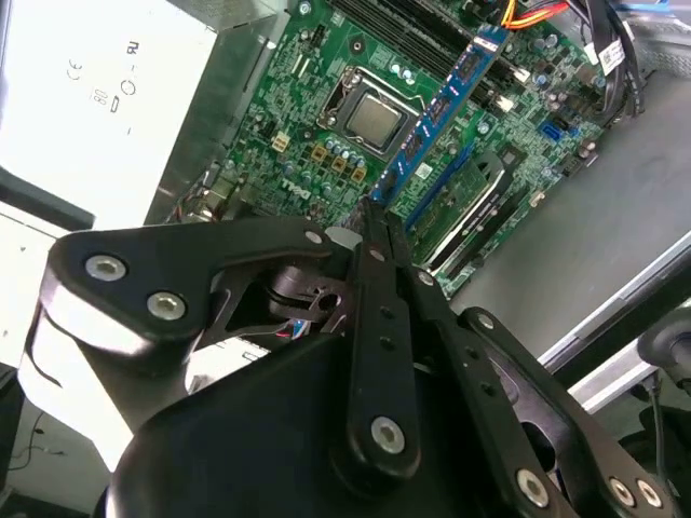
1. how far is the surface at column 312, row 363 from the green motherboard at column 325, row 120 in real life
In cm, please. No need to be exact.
~28 centimeters
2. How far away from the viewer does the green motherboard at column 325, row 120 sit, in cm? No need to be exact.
~33 centimeters
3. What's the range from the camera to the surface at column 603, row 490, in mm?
~80 millimeters
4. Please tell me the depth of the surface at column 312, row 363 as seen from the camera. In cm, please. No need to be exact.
~8 centimeters
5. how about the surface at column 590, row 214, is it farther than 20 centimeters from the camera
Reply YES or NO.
YES
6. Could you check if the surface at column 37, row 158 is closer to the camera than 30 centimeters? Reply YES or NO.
YES
